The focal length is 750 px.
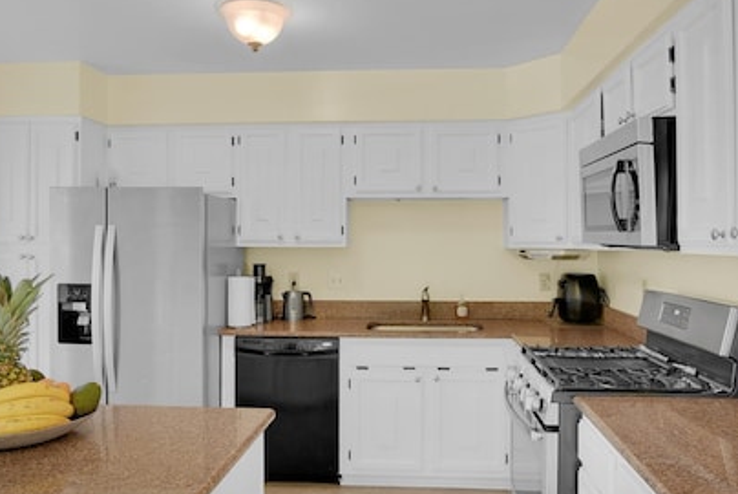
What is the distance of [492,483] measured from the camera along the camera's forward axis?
14.4ft

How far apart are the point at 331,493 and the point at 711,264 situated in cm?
240

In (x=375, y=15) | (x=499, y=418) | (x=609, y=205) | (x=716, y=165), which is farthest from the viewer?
(x=499, y=418)

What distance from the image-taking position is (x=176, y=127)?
15.6 feet

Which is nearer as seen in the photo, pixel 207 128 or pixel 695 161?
pixel 695 161

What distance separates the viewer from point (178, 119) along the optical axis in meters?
4.76

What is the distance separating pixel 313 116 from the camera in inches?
187

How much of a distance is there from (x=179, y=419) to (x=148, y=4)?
213 centimetres

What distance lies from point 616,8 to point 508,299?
2223 mm

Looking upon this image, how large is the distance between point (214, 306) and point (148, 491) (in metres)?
2.84

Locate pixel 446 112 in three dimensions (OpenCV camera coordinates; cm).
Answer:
(47, -83, 476)

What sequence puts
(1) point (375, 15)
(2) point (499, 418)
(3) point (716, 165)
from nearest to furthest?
(3) point (716, 165)
(1) point (375, 15)
(2) point (499, 418)

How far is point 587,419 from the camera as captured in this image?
7.76ft

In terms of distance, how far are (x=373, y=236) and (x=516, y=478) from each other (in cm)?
219

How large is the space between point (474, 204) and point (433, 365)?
48.9 inches

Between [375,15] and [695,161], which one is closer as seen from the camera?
[695,161]

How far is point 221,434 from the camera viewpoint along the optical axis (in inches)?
77.7

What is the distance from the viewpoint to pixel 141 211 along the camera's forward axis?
4.07 meters

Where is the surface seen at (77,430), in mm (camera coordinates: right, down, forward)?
(-807, 509, 1994)

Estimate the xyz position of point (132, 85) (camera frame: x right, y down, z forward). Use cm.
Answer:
(-154, -105, 478)

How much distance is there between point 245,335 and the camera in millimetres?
4351

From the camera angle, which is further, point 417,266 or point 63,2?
point 417,266

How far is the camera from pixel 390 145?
15.6 feet
